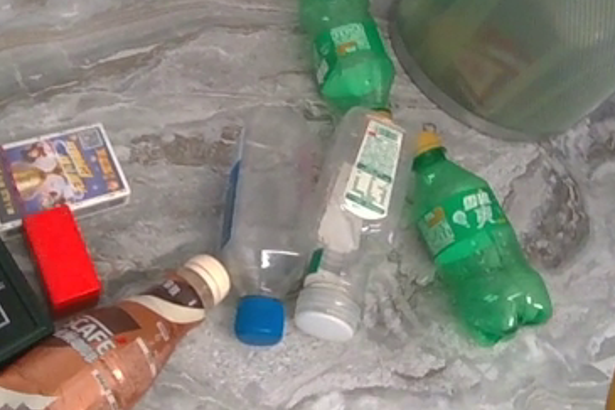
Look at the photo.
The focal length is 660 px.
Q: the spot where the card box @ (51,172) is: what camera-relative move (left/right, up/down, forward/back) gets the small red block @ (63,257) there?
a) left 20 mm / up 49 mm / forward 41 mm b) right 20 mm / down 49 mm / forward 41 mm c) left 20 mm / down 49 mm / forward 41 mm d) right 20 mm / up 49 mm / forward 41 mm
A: a
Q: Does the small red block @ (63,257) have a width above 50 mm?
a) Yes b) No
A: b
